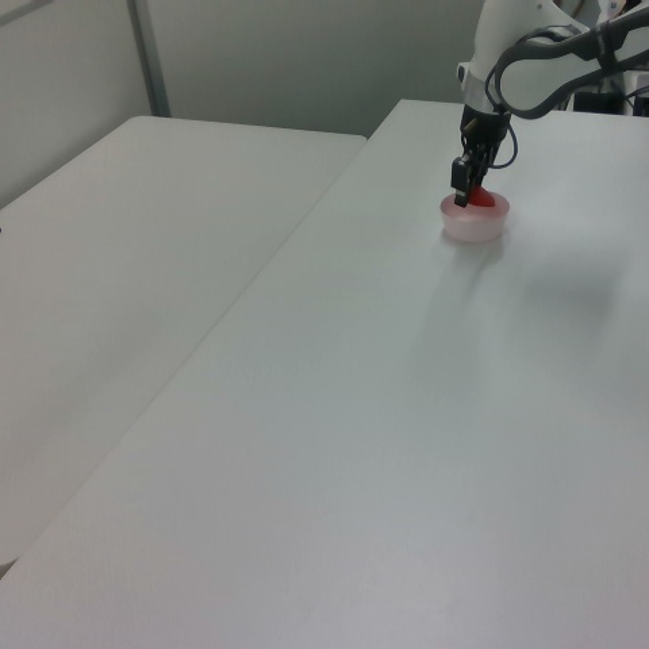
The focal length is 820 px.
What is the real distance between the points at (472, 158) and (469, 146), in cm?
2.0
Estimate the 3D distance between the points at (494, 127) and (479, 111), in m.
0.035
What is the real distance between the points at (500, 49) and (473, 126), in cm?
13.4
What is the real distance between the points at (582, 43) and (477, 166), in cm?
31.6
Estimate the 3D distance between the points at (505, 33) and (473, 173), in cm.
24.0
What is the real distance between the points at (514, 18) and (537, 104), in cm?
14.2
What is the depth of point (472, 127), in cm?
127.8
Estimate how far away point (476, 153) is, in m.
1.300
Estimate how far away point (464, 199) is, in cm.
136.8
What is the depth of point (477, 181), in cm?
139.9
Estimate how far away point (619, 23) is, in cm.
101.0
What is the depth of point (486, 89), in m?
1.222
